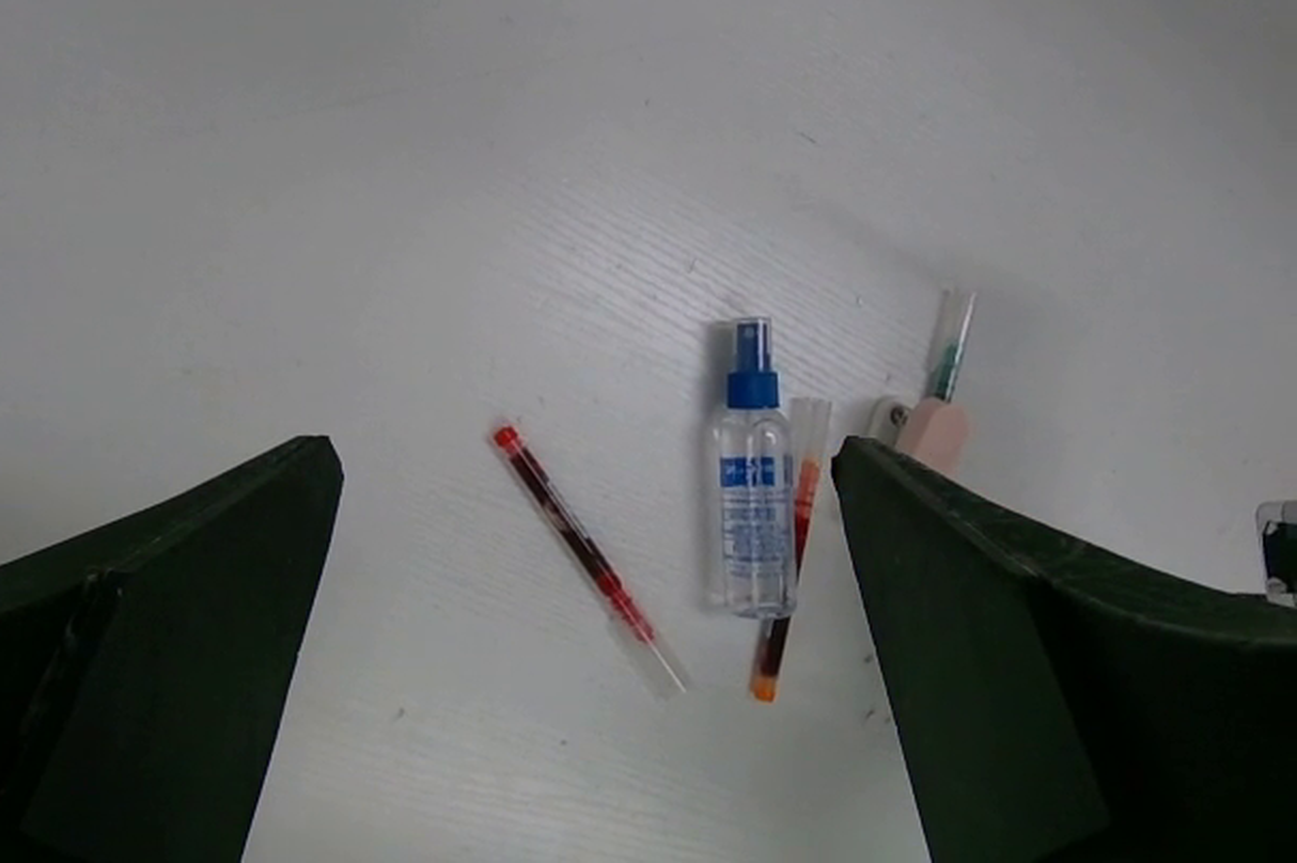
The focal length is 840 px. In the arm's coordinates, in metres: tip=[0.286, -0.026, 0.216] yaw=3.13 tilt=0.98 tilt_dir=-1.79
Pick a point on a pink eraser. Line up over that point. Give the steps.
Pink eraser: pixel (934, 436)
Going straight down, the gripper lands at: (456, 432)
Error right in the picture ≈ 0.208 m
Error up in the picture ≈ -0.004 m
Picture right, in the arm's axes = (cos(yaw), sin(yaw)) = (cos(3.13), sin(3.13)) = (-1.000, 0.012)
Picture up, in the arm's axes = (-sin(yaw), cos(yaw)) = (-0.012, -1.000)
Move = error right × picture right + error up × picture up = 0.208 × (-1.000, 0.012) + (-0.004) × (-0.012, -1.000) = (-0.208, 0.006) m
Goal = tip + move = (0.286, -0.026) + (-0.208, 0.006) = (0.078, -0.020) m
Distance to move = √((-0.208)² + 0.006²) = 0.208 m
Already lined up (within 0.02 m)? 0.208 ≥ 0.02, so no
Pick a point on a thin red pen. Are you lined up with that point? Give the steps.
Thin red pen: pixel (648, 648)
Going straight down, the gripper lands at: (456, 432)
Error right in the picture ≈ 0.085 m
Error up in the picture ≈ -0.096 m
Picture right, in the arm's axes = (cos(yaw), sin(yaw)) = (cos(3.13), sin(3.13)) = (-1.000, 0.012)
Picture up, in the arm's axes = (-sin(yaw), cos(yaw)) = (-0.012, -1.000)
Move = error right × picture right + error up × picture up = 0.085 × (-1.000, 0.012) + (-0.096) × (-0.012, -1.000) = (-0.084, 0.097) m
Goal = tip + move = (0.286, -0.026) + (-0.084, 0.097) = (0.202, 0.071) m
Distance to move = √((-0.084)² + 0.097²) = 0.128 m
Lined up (within 0.02 m)? 0.128 ≥ 0.02, so no
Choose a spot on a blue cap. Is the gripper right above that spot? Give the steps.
Blue cap: pixel (753, 383)
Going straight down, the gripper lands at: (456, 432)
Error right in the picture ≈ 0.125 m
Error up in the picture ≈ 0.020 m
Picture right, in the arm's axes = (cos(yaw), sin(yaw)) = (cos(3.13), sin(3.13)) = (-1.000, 0.012)
Picture up, in the arm's axes = (-sin(yaw), cos(yaw)) = (-0.012, -1.000)
Move = error right × picture right + error up × picture up = 0.125 × (-1.000, 0.012) + 0.020 × (-0.012, -1.000) = (-0.125, -0.018) m
Goal = tip + move = (0.286, -0.026) + (-0.125, -0.018) = (0.161, -0.044) m
Distance to move = √((-0.125)² + (-0.018)²) = 0.126 m
Lined up (within 0.02 m)? 0.126 ≥ 0.02, so no
